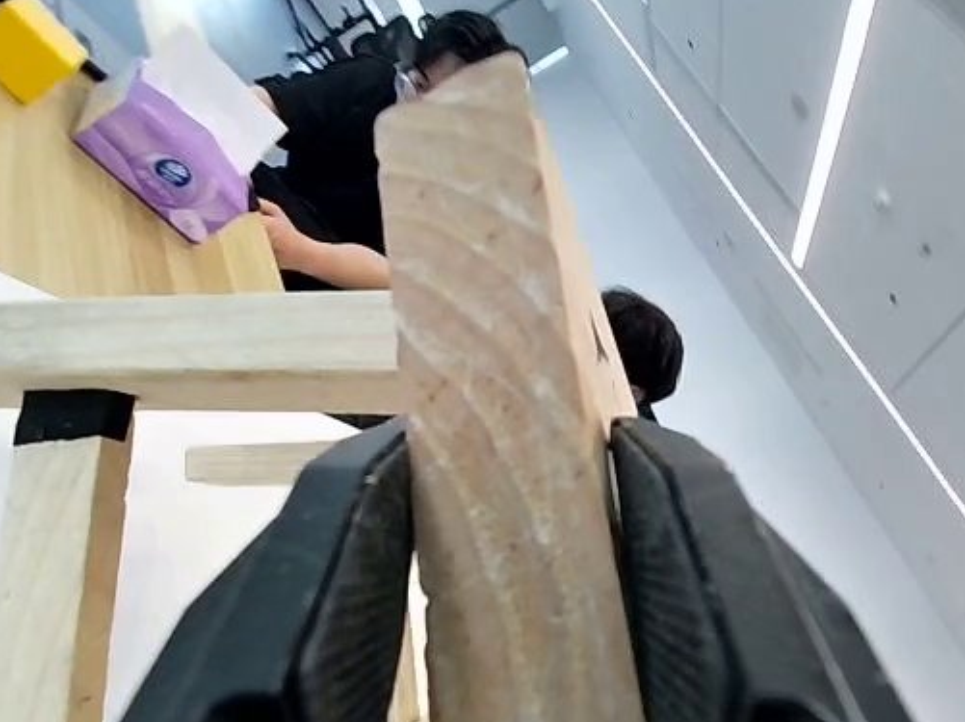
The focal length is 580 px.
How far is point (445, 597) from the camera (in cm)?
8.4
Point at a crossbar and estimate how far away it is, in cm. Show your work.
Pixel: (118, 351)
Edges: (134, 299), (134, 393)
Size in the image = 393 - 299 = 94 px
Real size ≈ 2.3 cm
Distance from the camera = focal length * real size / size in the image = 580 * 2.3 / 94 = 14.2 cm
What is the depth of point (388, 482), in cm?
7.8
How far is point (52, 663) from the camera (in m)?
0.124
